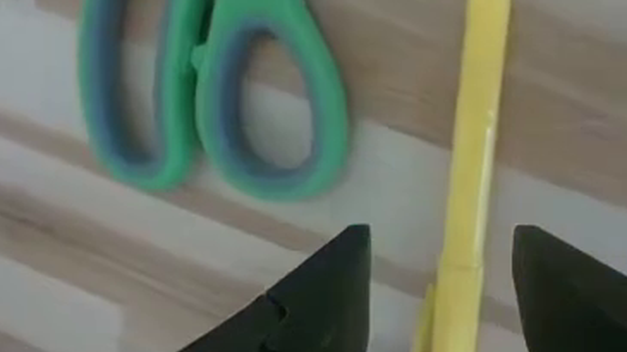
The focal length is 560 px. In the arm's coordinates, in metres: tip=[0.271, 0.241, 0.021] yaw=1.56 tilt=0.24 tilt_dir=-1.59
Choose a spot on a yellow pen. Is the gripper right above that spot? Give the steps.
Yellow pen: at (473, 148)
Spot straight below the gripper: (462, 184)
Offset right in the picture ≈ 0.003 m
Offset up in the picture ≈ 0.010 m
Picture right, in the arm's axes = (cos(yaw), sin(yaw)) = (cos(1.56), sin(1.56)) = (0.011, 1.000)
Picture up, in the arm's axes = (-sin(yaw), cos(yaw)) = (-1.000, 0.011)
Move = offset right × picture right + offset up × picture up = 0.003 × (0.011, 1.000) + 0.010 × (-1.000, 0.011) = (-0.010, 0.003) m
New position = tip + move = (0.271, 0.241) + (-0.010, 0.003) = (0.261, 0.244) m
Length of the move = √((-0.010)² + 0.003²) = 0.010 m
Lined up (within 0.02 m)? 0.010 < 0.02, so yes
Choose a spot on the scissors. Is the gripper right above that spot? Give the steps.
Scissors: at (210, 43)
Spot straight below the gripper: (462, 184)
Offset right in the picture ≈ -0.062 m
Offset up in the picture ≈ 0.032 m
Picture right, in the arm's axes = (cos(yaw), sin(yaw)) = (cos(1.56), sin(1.56)) = (0.011, 1.000)
Picture up, in the arm's axes = (-sin(yaw), cos(yaw)) = (-1.000, 0.011)
Move = offset right × picture right + offset up × picture up = -0.062 × (0.011, 1.000) + 0.032 × (-1.000, 0.011) = (-0.033, -0.062) m
New position = tip + move = (0.271, 0.241) + (-0.033, -0.062) = (0.238, 0.179) m
Length of the move = √((-0.033)² + (-0.062)²) = 0.070 m
Lined up (within 0.02 m)? 0.070 ≥ 0.02, so no
